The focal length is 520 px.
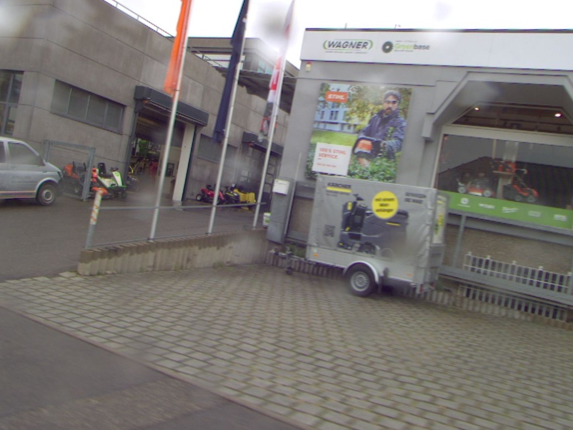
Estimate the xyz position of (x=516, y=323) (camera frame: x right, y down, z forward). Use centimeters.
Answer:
(466, 212, 1078)

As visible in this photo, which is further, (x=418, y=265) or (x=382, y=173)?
(x=382, y=173)

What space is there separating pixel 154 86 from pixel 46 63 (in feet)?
18.8

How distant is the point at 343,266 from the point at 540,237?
14.5 feet

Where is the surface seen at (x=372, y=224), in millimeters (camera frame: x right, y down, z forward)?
(1793, 185, 11089)

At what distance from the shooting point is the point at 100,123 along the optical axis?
21.5 m

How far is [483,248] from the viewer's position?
40.4 ft

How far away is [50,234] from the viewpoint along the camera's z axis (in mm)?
11552

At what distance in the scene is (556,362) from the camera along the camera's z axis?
24.8 ft

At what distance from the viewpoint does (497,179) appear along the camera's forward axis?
1605cm

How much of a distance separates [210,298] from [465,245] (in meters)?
6.91

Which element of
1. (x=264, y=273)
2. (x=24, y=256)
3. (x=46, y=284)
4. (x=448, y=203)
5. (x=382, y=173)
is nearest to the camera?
(x=46, y=284)

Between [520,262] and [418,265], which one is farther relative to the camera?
[520,262]

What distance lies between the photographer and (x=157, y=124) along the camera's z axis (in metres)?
36.9

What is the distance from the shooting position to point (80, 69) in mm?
20052

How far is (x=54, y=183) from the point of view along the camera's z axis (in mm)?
15979

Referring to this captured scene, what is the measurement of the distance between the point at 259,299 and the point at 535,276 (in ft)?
22.2

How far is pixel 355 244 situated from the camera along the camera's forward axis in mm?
11321

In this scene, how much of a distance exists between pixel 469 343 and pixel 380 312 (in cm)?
193

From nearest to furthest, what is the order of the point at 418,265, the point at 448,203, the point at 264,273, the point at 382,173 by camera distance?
the point at 418,265
the point at 448,203
the point at 264,273
the point at 382,173

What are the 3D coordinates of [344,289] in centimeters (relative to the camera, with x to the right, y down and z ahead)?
(129, 161, 1179)

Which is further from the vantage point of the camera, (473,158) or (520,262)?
(473,158)

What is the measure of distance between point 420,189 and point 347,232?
1.77m
